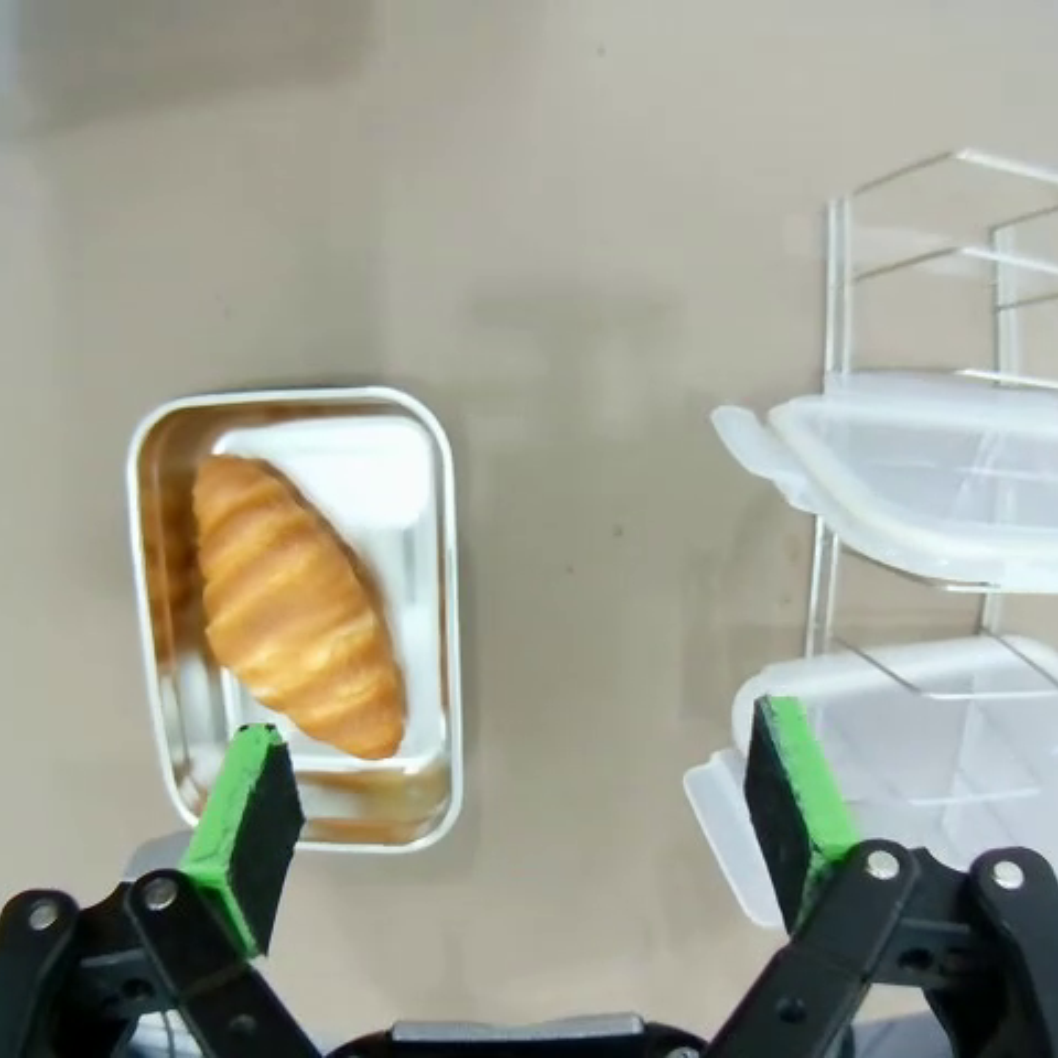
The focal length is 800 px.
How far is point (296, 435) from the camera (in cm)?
33.4
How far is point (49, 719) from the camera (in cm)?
36.8
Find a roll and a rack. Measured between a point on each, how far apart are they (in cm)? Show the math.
Roll: at (298, 602), depth ≈ 30.6 cm
Rack: at (951, 243), depth ≈ 30.7 cm
Difference across the image ≈ 32.4 cm
Depth difference = 30.7 - 30.6 = 0.1 cm
Straight-line distance = √(difference across the image² + depth difference²) = √(32.4² + 0.1²) = 32.4 cm
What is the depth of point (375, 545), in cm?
34.3
